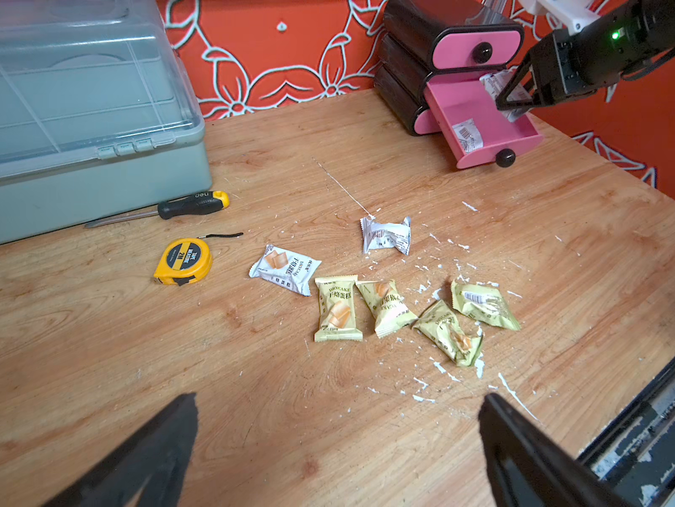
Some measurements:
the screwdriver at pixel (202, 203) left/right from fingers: left: 19.3 cm
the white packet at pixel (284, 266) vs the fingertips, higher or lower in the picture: higher
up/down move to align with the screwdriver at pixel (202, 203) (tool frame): down: 4.8 cm
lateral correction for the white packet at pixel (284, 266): left
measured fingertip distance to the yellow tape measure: 32.1 cm
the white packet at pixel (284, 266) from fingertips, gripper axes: left: 6.4 cm; down: 10.0 cm; forward: 25.2 cm
